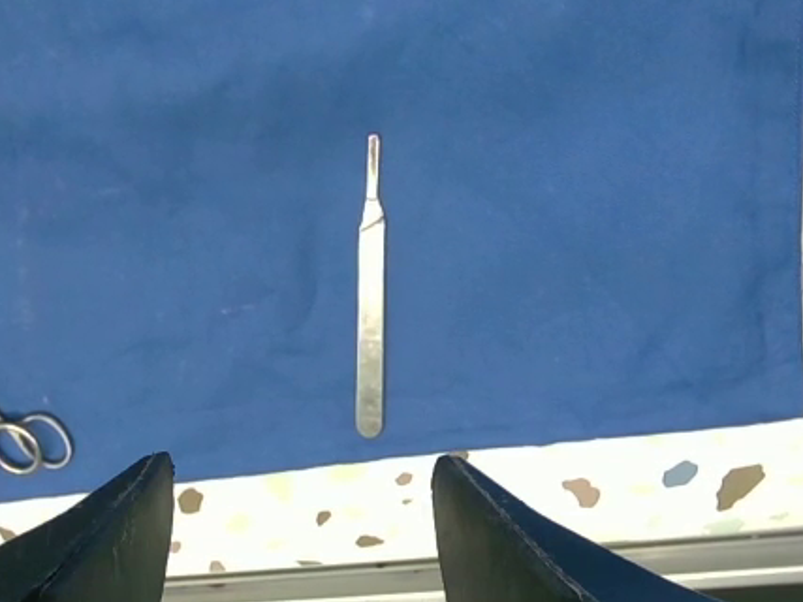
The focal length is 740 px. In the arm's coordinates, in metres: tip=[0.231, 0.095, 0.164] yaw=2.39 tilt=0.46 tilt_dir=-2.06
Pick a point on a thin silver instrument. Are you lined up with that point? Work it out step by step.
Thin silver instrument: pixel (371, 283)
Where the gripper would land: (354, 267)
Gap right in the picture ~ 0.007 m
Gap up in the picture ~ -0.006 m
Picture right, in the arm's axes = (cos(yaw), sin(yaw)) = (cos(2.39), sin(2.39)) = (-0.731, 0.683)
Picture up, in the arm's axes = (-sin(yaw), cos(yaw)) = (-0.683, -0.731)
Move = gap right * picture right + gap up * picture up = 0.007 * (-0.731, 0.683) + (-0.006) * (-0.683, -0.731) = (-0.001, 0.009) m
Goal = tip + move = (0.231, 0.095) + (-0.001, 0.009) = (0.230, 0.104) m
Distance to move = sqrt((-0.001)**2 + 0.009**2) = 0.009 m
Lined up (within 0.02 m)? 0.009 < 0.02, so yes
